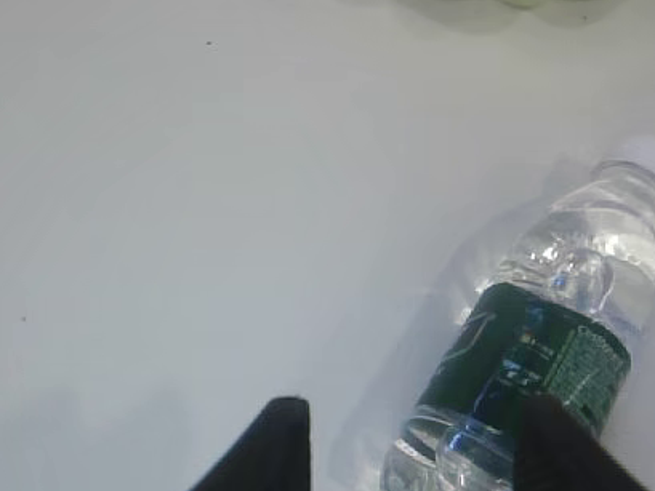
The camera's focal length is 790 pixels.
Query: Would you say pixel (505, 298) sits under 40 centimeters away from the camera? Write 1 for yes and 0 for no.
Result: 1
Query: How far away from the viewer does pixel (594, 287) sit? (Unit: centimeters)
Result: 27.3 centimeters.
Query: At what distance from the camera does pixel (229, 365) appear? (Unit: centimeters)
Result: 32.2 centimeters.
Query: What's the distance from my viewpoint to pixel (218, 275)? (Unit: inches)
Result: 13.5 inches.
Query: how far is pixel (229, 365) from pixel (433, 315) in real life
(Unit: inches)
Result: 3.4 inches.
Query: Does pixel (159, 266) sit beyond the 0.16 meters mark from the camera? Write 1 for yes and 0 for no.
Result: 1
